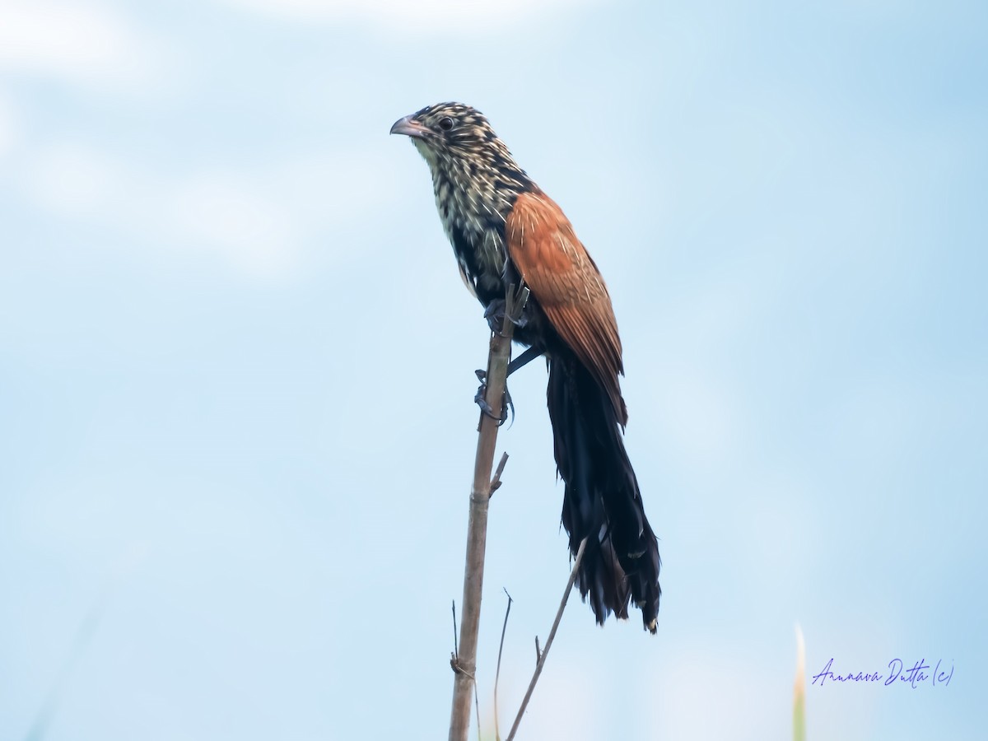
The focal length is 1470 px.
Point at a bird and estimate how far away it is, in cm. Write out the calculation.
Location: (556, 332)
Endpoints: (458, 103), (655, 628)
Apparent size = sqrt((655 - 458)^2 + (628 - 103)^2) = 561 px
Physical size: about 31.0 cm
Depth = focal length * physical size / apparent size = 1470 * 31.0 / 561 = 81.2 cm
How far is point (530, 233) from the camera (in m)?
0.81
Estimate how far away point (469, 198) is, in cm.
85.7
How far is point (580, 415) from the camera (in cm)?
80.2
